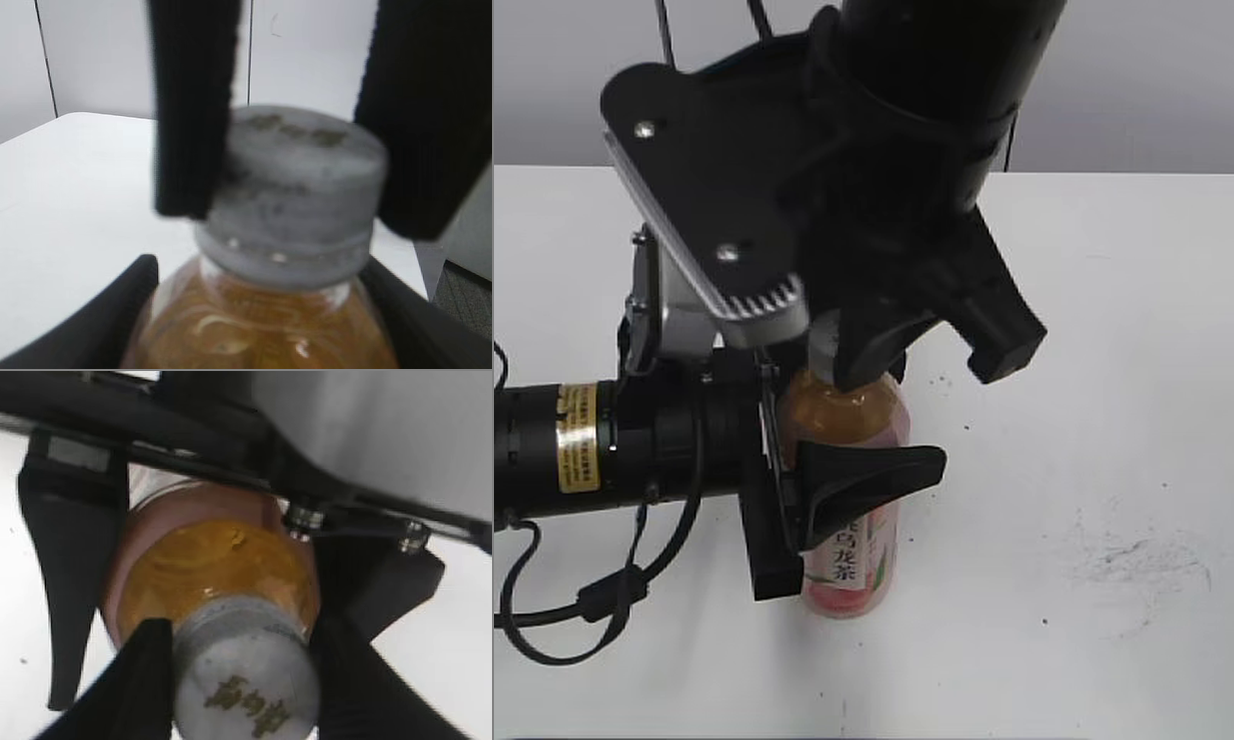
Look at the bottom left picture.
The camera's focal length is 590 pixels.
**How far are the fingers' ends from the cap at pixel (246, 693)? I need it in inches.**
0.6 in

